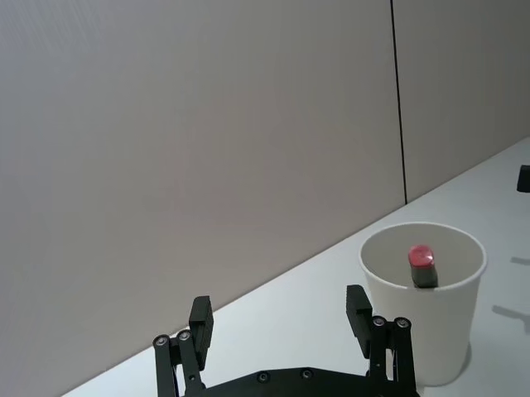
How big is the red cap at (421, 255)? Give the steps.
True span ≈ 1.3 cm
Opposite edges: (421, 245), (421, 267)
Span in pixels = 267 − 245 = 22 px
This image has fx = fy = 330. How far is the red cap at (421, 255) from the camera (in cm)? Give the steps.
Distance from the camera = focal length × true span ÷ span in pixels = 330 × 1.3 ÷ 22 = 19.5 cm
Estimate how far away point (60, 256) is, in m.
0.305
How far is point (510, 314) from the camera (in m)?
0.300
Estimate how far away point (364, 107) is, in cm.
44.0
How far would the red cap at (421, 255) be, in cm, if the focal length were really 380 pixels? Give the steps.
Distance from the camera = focal length × true span ÷ span in pixels = 380 × 1.3 ÷ 22 = 22.5 cm
